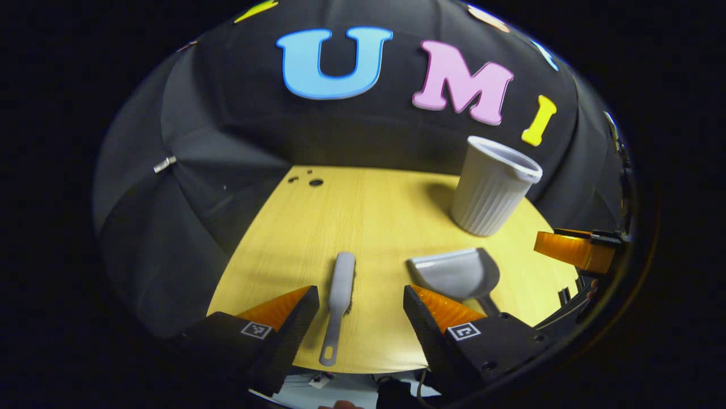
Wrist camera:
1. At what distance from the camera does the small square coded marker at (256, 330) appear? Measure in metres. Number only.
0.069
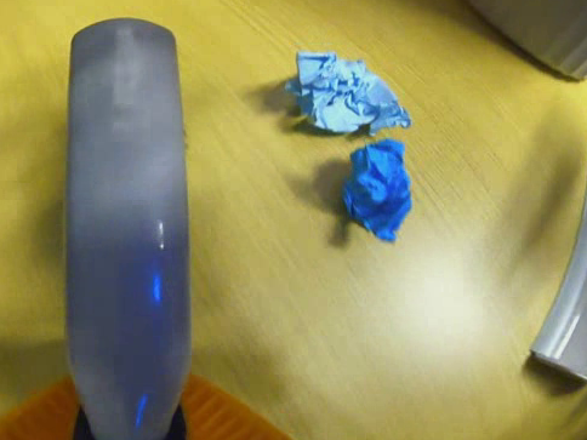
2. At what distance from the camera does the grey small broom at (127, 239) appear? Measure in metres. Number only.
0.096
